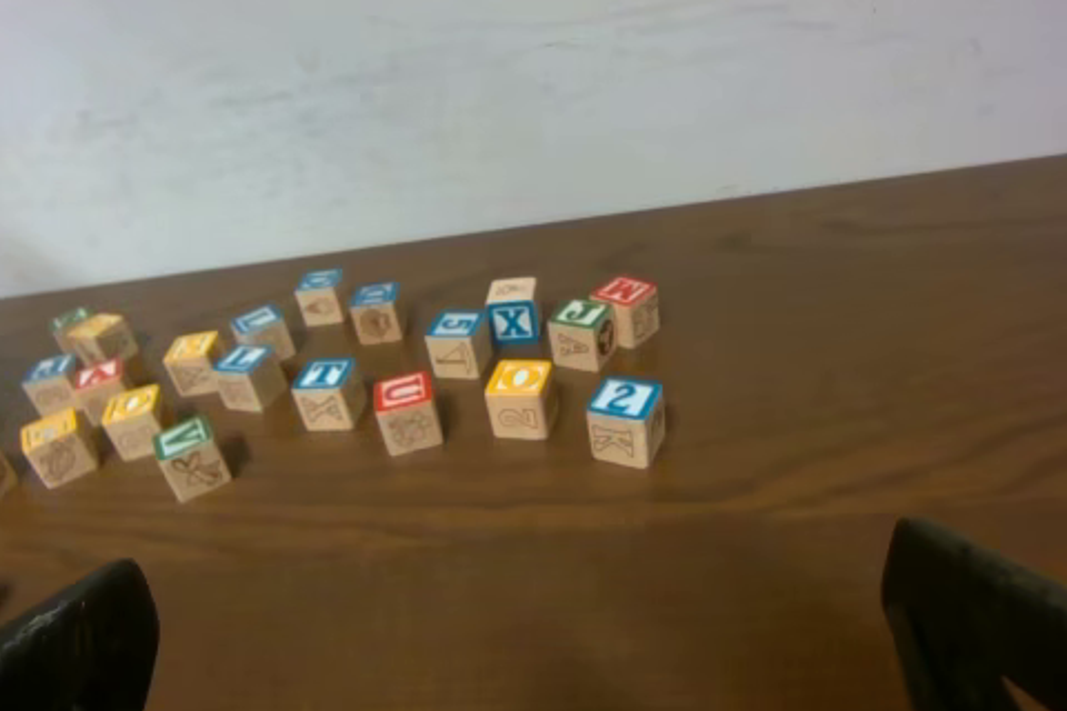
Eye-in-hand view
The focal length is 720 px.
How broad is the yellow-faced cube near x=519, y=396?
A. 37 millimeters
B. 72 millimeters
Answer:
A.
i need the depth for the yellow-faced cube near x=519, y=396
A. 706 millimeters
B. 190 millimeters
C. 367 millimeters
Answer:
C.
